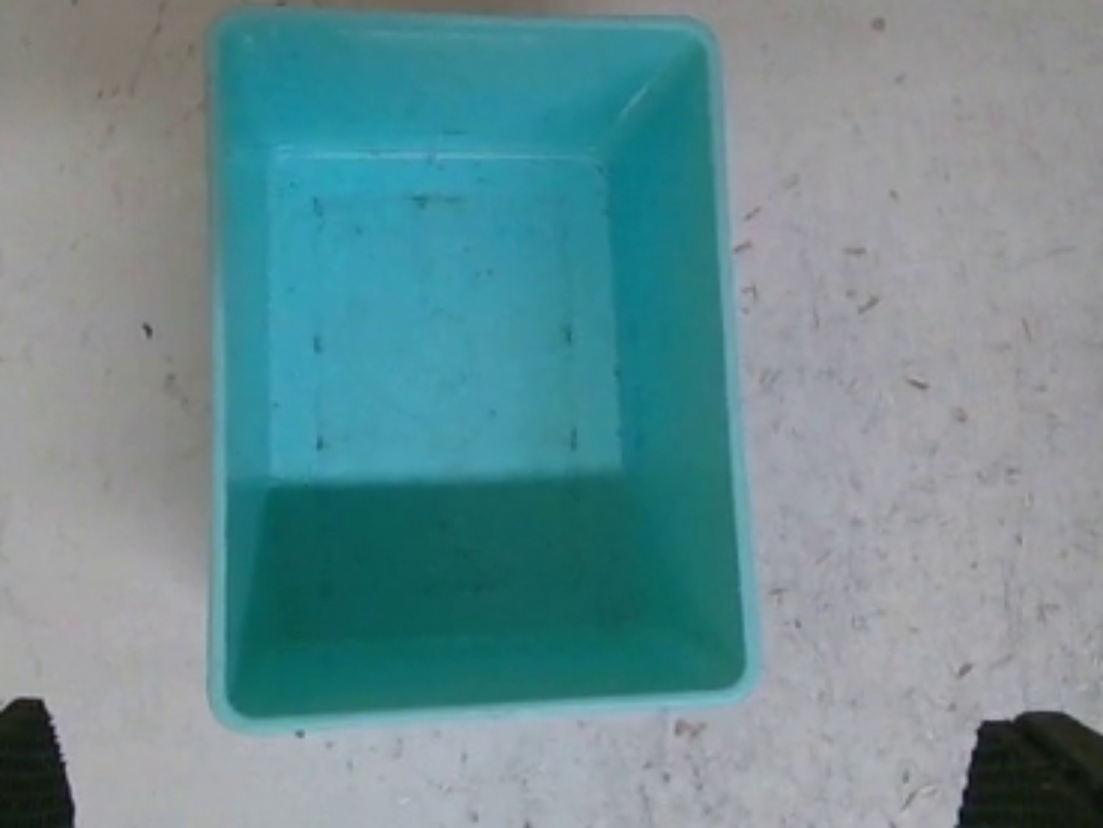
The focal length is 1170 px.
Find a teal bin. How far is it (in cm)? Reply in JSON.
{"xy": [482, 458], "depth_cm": 30.0}
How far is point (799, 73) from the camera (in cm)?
33.1
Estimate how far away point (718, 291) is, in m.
0.245
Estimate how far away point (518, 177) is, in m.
0.311
